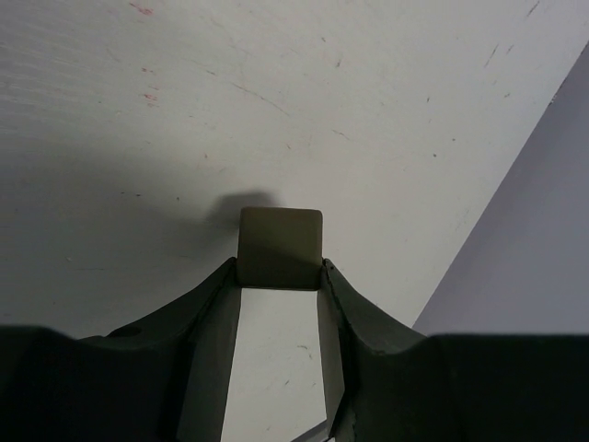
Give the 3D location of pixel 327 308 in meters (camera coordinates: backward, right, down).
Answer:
(-0.109, 0.010, 0.025)

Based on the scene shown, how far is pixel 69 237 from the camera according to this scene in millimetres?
106

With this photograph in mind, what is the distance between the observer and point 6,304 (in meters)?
0.104

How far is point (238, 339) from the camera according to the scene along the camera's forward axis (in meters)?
0.196

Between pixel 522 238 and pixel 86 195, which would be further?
pixel 522 238

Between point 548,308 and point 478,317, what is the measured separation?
0.077 m

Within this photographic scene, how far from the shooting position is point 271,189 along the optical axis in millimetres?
153

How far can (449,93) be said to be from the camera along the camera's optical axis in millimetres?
214

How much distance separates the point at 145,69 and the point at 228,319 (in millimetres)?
77

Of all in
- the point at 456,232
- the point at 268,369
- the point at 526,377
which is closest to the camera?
the point at 526,377

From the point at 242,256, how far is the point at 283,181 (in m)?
0.041

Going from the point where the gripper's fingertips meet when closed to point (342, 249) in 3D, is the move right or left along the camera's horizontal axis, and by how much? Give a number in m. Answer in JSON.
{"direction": "right", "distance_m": 0.036}

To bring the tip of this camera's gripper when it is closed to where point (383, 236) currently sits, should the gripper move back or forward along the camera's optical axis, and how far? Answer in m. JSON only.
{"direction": "forward", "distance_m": 0.104}

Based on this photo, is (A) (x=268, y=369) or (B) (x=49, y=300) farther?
(A) (x=268, y=369)

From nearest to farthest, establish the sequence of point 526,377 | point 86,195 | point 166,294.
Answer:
point 526,377, point 86,195, point 166,294

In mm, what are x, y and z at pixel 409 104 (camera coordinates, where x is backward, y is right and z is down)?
(-190, 61, -65)

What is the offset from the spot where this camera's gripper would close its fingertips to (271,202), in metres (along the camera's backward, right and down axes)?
(-0.009, -0.004, -0.027)

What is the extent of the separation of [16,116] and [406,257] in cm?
27.7

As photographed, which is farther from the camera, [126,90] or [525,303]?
[525,303]

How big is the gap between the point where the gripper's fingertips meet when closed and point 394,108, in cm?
10.2

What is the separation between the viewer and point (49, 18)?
3.10 inches

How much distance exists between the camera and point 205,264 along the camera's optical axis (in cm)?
15.0

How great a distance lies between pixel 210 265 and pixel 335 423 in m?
0.085

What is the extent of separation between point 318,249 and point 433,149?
0.143 metres

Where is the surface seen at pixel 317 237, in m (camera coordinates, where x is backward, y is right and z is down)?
(-0.135, 0.008, 0.004)

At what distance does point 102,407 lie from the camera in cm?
4.7

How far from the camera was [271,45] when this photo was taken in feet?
0.390
